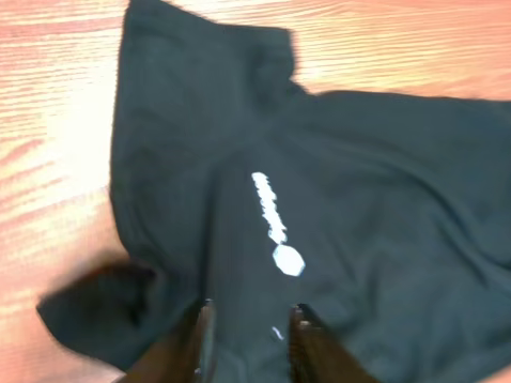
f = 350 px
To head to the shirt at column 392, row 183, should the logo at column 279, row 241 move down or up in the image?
Up.
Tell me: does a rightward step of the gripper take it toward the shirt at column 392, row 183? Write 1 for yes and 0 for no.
1
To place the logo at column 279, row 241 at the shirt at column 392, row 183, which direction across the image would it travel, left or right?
Right.
